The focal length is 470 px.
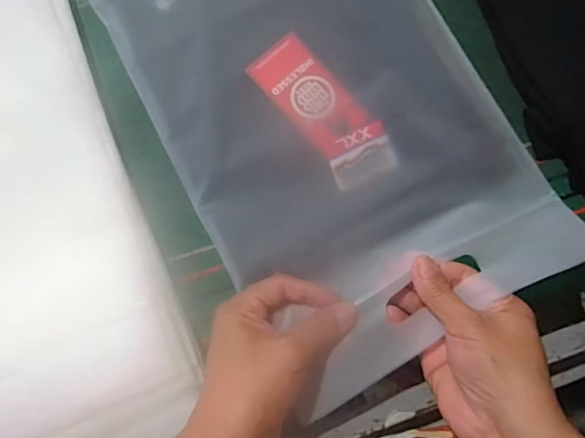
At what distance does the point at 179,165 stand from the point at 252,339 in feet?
0.454

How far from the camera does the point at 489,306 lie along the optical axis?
1.002 ft

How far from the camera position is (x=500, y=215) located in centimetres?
34.2

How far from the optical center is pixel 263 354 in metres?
0.282

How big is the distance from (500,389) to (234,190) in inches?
8.07

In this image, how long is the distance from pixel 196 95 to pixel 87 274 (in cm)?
14.7

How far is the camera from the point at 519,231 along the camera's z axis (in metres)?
0.338

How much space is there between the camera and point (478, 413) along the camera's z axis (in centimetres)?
27.9

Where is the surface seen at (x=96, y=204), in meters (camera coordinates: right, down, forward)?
(-0.142, -0.011, 0.336)

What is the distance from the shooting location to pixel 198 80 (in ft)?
1.112

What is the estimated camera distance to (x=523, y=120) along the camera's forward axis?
370mm

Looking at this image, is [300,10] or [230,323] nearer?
[230,323]

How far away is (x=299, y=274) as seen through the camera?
12.96 inches

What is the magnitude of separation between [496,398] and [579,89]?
0.736 feet

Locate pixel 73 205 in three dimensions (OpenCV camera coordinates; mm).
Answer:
(-159, -11, 337)

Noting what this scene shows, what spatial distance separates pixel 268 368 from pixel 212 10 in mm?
259

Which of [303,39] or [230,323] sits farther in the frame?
[303,39]

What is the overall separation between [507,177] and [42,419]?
358mm

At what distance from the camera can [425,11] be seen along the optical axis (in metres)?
0.360

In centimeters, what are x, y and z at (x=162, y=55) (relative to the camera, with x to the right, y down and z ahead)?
(-9.9, -12.5, 34.2)
